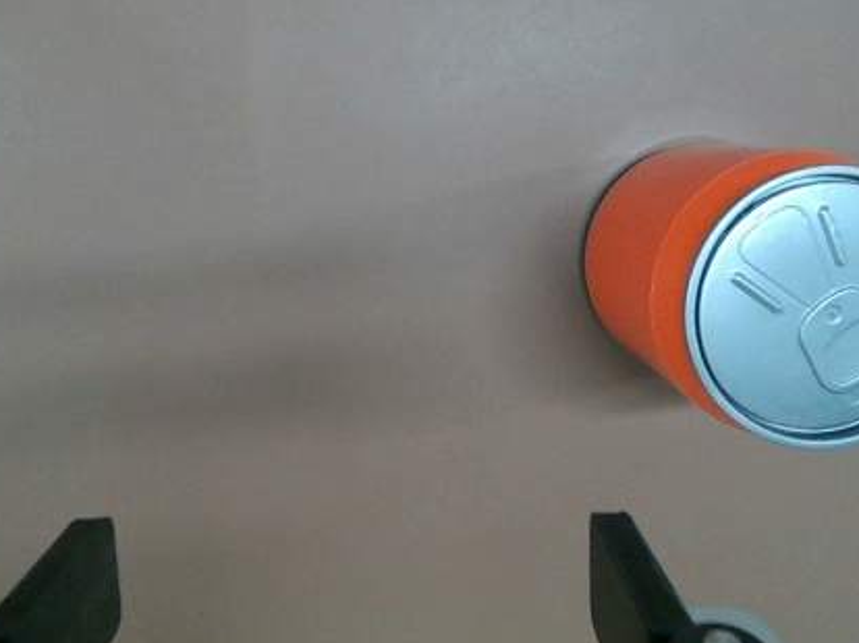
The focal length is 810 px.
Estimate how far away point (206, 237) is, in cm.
63.8
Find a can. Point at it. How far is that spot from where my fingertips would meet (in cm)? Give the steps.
Where the fingertips would meet: pixel (354, 525), depth ≈ 16.4 cm
Can: pixel (783, 281), depth ≈ 45.4 cm
Forward = object depth - fingertip depth = 45.4 - 16.4 = 29.0 cm
Right of the fingertips ≈ 22.4 cm
Down from the fingertips ≈ -3.3 cm
Total distance = √(forward² + right² + down²) = √(29.0² + 22.4² + (-3.3)²) = 36.8 cm
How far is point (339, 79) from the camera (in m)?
0.625
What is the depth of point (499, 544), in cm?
67.4
